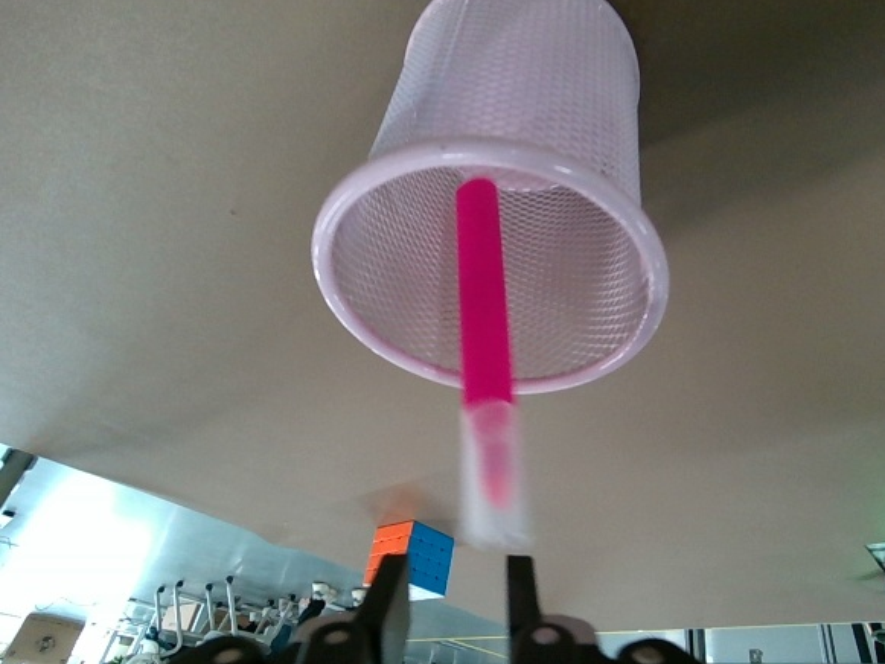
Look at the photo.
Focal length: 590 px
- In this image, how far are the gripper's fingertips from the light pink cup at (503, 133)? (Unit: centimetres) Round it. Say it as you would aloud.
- Twelve centimetres.
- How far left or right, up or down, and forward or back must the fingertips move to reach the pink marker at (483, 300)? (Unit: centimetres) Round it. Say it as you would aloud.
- Right: one centimetre / up: eight centimetres / back: one centimetre.
